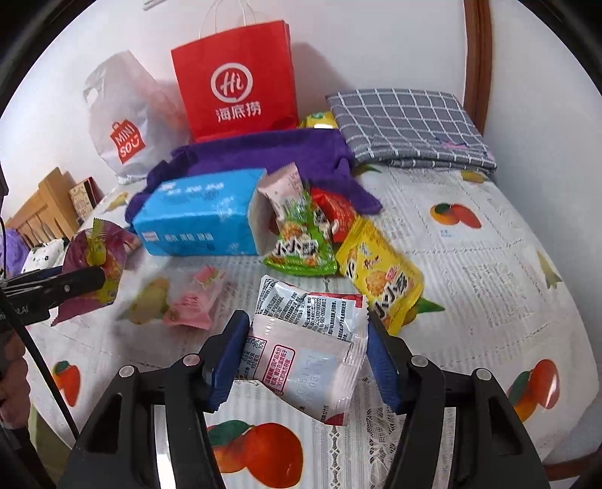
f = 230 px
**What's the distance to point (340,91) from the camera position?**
0.436 m

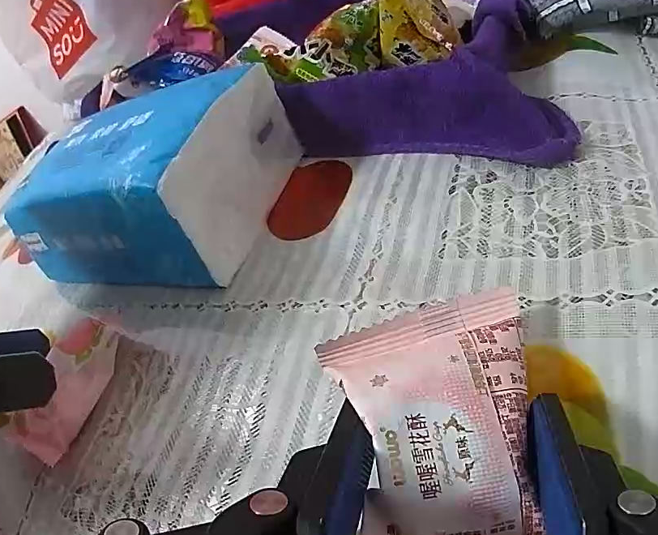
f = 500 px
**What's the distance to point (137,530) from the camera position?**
0.075 m

